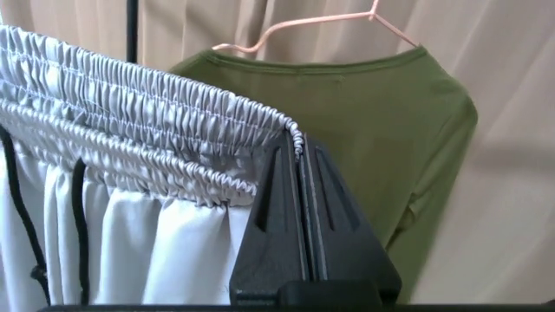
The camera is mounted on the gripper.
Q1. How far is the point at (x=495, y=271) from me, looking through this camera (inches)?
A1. The depth is 22.1 inches.

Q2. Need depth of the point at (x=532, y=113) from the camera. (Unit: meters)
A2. It's roughly 0.429 meters from the lens.

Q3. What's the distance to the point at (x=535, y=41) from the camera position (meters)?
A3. It's 0.397 meters away.

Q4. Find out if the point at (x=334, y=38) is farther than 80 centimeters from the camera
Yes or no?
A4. no

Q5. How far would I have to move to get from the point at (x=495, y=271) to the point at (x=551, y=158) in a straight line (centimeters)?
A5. It comes to 26.1 centimeters.

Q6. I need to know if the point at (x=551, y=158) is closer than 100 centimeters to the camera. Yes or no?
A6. yes

